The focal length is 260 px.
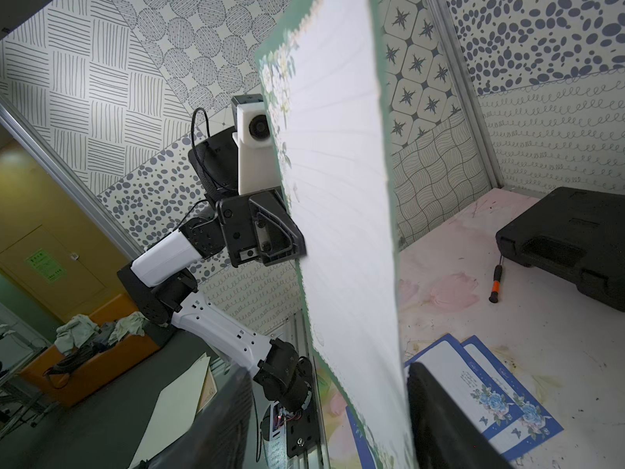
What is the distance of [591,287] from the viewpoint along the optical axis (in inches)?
15.51

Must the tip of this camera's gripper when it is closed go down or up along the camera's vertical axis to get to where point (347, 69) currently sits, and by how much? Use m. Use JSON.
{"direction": "up", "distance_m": 0.089}

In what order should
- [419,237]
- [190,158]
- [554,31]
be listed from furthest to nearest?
[419,237] → [554,31] → [190,158]

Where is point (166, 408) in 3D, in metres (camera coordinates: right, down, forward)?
(-0.457, 0.508, 0.861)

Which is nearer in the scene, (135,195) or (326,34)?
(326,34)

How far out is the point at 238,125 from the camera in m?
0.224

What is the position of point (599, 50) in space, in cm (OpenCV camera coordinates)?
(48.1, -28.8, 40.9)

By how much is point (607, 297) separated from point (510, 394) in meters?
0.204

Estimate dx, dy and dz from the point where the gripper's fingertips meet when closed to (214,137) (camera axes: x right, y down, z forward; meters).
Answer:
(-0.114, -0.149, 0.200)

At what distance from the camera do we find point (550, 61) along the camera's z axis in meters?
0.486

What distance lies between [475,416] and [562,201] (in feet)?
1.437

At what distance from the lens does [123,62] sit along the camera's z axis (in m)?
0.624

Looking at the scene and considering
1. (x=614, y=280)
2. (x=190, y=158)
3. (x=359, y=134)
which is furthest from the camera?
(x=614, y=280)

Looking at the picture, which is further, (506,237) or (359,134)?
(506,237)

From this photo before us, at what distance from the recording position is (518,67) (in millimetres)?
554

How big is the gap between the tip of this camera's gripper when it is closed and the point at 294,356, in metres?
0.511

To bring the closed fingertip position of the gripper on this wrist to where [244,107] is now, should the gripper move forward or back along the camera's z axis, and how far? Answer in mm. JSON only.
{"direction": "forward", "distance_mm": 116}

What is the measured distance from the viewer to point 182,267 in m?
0.421

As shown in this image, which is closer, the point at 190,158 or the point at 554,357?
the point at 190,158

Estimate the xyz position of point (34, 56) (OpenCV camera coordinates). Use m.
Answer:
(-0.612, -0.366, 0.607)

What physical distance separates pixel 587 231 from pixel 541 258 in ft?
0.256

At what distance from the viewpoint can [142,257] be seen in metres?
0.449

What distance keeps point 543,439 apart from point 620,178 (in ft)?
1.603

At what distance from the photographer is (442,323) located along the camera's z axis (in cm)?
54.0

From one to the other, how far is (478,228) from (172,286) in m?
0.740

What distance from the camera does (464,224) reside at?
0.740m

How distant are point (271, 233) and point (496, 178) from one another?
846 mm
